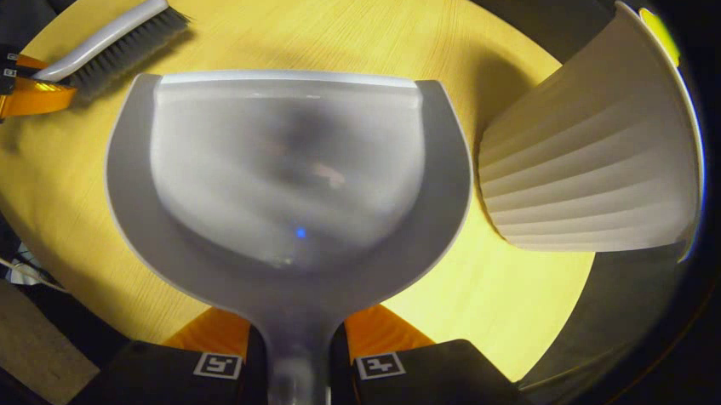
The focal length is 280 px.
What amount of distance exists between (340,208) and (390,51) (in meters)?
0.24

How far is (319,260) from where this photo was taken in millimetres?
155

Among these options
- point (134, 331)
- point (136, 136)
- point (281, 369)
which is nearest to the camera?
point (281, 369)

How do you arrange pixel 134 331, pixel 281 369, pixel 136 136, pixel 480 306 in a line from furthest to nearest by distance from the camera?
pixel 480 306, pixel 134 331, pixel 136 136, pixel 281 369

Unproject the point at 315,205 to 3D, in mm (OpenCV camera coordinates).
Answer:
(-26, 2, 159)

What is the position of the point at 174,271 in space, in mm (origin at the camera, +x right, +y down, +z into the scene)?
(-82, 40, 101)

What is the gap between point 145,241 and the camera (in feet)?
0.32

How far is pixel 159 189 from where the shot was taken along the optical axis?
0.13 m

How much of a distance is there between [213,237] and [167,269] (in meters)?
0.04

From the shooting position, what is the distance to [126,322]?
6.76 inches

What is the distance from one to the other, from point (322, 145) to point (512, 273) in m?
0.29

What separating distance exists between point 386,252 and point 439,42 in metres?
0.33

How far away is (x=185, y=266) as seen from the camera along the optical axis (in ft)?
0.36

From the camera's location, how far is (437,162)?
164 millimetres

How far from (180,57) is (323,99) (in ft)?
0.71

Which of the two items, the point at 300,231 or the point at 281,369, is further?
the point at 300,231

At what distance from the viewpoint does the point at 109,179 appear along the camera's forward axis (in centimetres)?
8.9

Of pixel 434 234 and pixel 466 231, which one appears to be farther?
pixel 466 231

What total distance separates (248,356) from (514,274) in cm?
32.4

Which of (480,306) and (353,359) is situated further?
(480,306)

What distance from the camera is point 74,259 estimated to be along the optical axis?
0.527ft

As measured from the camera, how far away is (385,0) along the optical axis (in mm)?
300

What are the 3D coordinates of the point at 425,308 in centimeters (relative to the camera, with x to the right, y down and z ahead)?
(7.1, 12.2, 25.5)
